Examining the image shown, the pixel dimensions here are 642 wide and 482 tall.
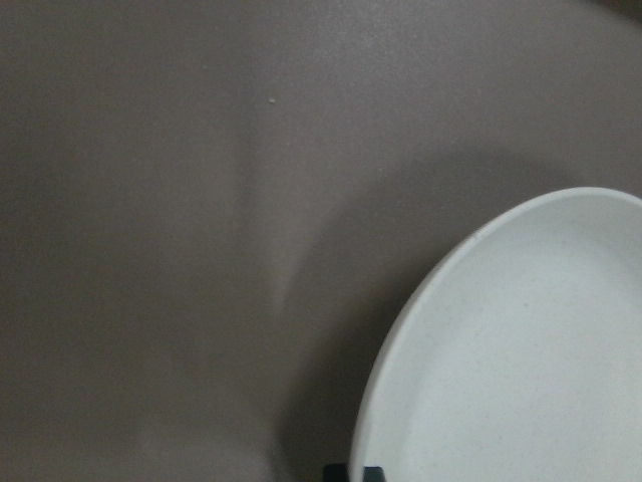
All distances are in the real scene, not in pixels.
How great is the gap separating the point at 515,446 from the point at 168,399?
0.139 metres

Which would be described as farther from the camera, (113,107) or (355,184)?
(355,184)

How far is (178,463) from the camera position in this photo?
0.513 ft

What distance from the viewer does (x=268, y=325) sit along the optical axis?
16.7 centimetres

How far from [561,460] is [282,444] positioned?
0.405 feet

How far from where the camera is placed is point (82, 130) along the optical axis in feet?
0.481

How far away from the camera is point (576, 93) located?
216mm

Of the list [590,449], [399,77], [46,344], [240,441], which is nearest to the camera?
[46,344]

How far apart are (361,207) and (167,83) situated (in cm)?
8.1

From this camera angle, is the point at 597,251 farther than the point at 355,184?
Yes

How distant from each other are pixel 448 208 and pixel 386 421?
8.7 cm

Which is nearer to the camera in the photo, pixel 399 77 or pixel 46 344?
pixel 46 344

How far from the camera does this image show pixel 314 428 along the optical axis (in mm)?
172

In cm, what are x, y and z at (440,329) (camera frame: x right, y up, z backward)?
(4.5, -3.2, -17.5)

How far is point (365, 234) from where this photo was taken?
7.07 inches

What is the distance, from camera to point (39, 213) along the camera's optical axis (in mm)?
143

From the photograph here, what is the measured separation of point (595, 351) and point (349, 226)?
12.8 centimetres

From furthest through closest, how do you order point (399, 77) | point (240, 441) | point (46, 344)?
point (399, 77)
point (240, 441)
point (46, 344)

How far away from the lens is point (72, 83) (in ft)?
0.478

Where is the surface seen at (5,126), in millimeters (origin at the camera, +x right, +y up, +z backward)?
(-95, 35, -140)

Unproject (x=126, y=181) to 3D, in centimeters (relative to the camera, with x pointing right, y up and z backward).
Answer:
(-6.3, 2.0, -15.1)

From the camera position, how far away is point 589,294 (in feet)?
0.670

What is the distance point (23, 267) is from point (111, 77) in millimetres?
65
